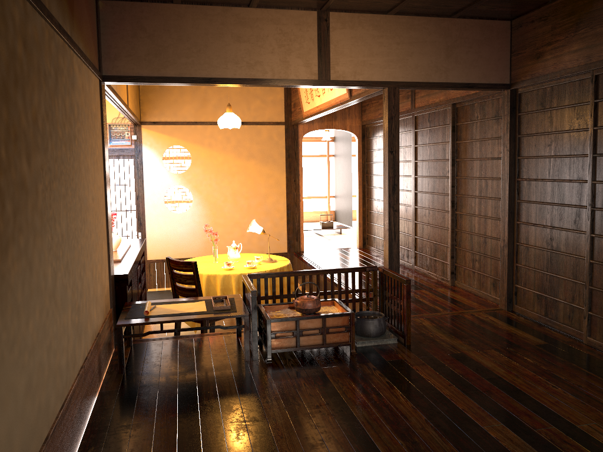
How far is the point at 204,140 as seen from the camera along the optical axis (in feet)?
25.8

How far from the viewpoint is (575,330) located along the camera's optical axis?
13.2 feet

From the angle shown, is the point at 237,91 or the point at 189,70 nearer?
the point at 189,70

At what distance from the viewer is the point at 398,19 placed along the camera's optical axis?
4345mm

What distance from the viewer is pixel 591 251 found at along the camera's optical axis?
3798 mm

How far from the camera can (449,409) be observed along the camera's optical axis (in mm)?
2875

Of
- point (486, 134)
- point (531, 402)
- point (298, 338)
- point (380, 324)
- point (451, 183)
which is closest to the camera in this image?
point (531, 402)

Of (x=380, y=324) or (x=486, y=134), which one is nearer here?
(x=380, y=324)

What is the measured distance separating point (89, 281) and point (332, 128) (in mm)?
5746

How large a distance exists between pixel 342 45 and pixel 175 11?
1.33 metres

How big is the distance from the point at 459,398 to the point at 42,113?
2621 mm

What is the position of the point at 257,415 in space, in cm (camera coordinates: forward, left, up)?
(285, 24, -112)

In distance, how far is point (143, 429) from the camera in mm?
2713

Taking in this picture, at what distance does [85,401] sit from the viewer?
2785 mm

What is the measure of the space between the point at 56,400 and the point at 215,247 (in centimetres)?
387

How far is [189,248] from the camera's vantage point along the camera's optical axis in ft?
26.1

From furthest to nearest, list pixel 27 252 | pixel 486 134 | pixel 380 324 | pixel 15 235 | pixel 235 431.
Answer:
pixel 486 134
pixel 380 324
pixel 235 431
pixel 27 252
pixel 15 235

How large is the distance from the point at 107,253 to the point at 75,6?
1743 millimetres

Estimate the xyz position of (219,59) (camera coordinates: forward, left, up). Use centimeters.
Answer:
(404, 64, 117)

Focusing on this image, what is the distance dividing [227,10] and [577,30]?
2.62 meters

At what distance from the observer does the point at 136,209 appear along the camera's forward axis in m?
7.73

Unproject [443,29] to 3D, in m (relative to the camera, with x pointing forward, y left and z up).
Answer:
(4.44, -1.21, 1.54)
